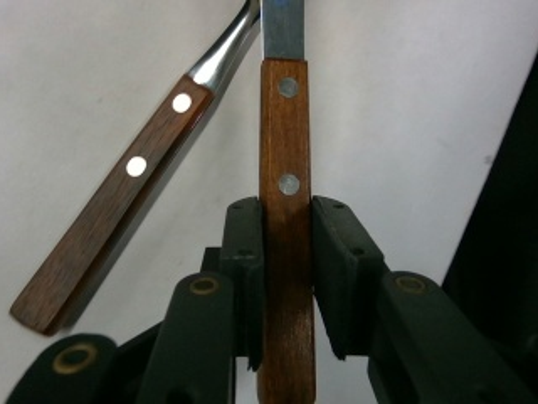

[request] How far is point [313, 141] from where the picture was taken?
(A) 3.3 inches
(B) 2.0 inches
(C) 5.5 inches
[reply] C
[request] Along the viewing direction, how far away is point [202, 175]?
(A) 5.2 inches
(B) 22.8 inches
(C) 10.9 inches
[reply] A
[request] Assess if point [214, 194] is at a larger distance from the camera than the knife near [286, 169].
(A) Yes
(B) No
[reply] A
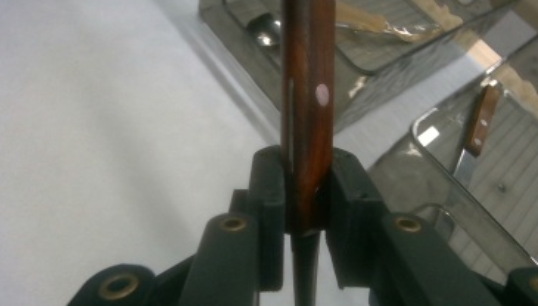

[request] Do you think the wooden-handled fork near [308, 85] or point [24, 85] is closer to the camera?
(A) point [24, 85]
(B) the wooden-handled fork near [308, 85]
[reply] B
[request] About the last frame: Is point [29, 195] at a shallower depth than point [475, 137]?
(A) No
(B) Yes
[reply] B
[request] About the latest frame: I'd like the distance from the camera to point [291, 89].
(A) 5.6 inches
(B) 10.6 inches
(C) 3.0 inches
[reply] C
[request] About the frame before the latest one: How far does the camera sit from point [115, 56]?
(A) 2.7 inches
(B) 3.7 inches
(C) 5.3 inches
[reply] C
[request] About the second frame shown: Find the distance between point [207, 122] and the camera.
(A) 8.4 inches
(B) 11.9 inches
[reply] A
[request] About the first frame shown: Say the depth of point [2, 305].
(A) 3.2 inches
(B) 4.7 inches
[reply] B
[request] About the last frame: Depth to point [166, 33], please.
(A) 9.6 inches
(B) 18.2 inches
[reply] A
